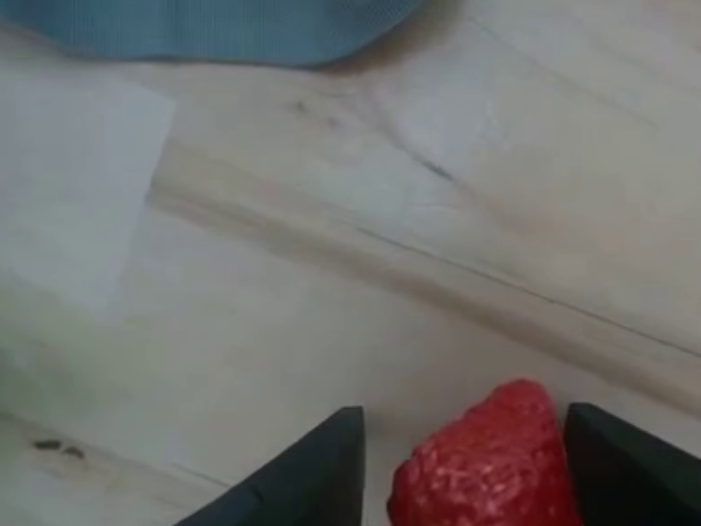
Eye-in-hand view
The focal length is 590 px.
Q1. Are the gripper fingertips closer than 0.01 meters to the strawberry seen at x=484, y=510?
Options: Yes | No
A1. No

